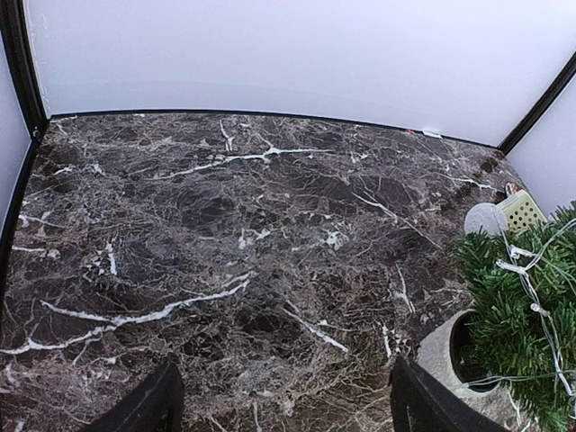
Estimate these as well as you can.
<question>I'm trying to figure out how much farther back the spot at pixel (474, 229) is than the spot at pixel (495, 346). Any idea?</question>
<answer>Approximately 0.054 m.</answer>
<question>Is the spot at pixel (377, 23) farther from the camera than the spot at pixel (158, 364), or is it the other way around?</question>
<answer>The spot at pixel (377, 23) is further away.</answer>
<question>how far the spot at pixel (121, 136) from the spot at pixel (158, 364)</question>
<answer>Best guess: 0.312 m.</answer>
